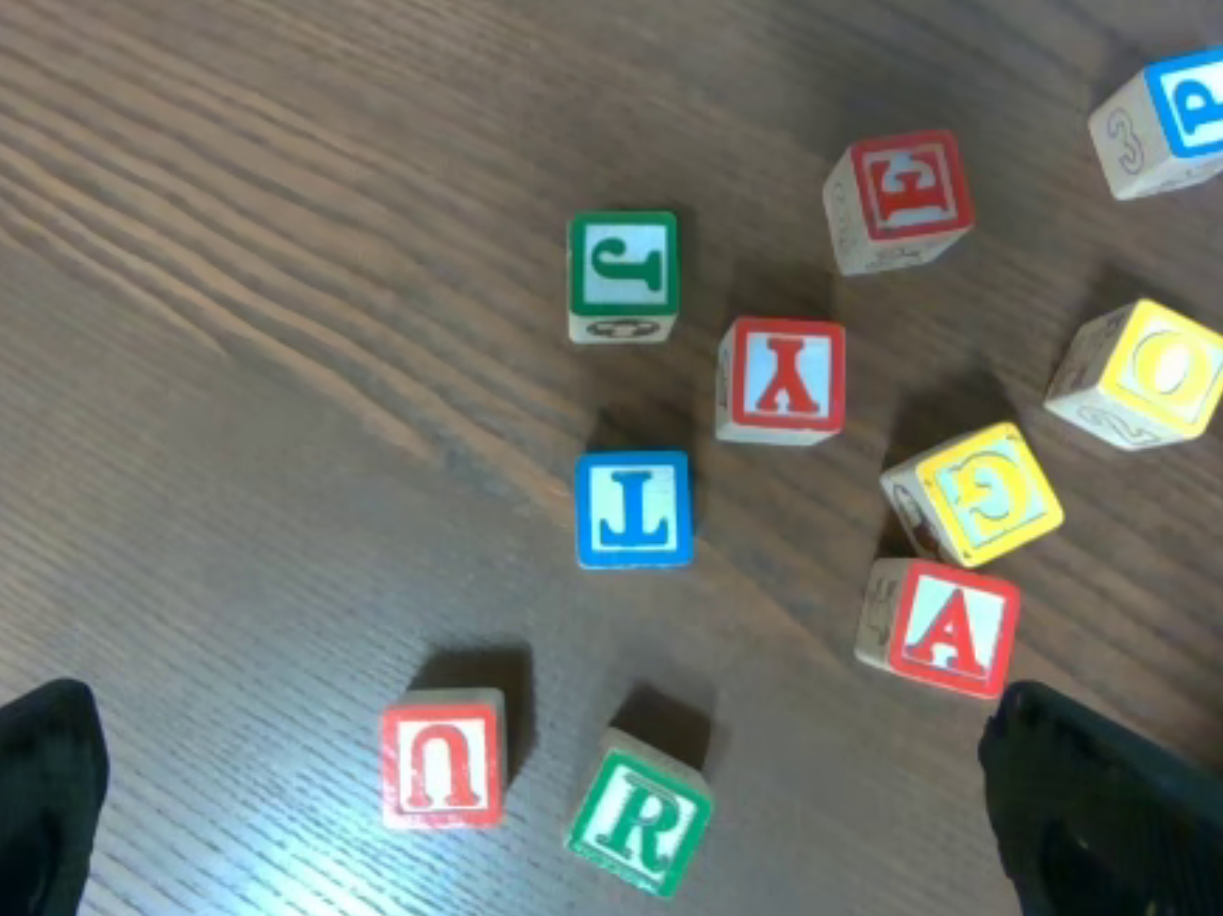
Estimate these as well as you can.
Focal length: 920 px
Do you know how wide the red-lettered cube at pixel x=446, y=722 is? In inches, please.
1.2

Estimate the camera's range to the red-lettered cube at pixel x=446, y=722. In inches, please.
9.3

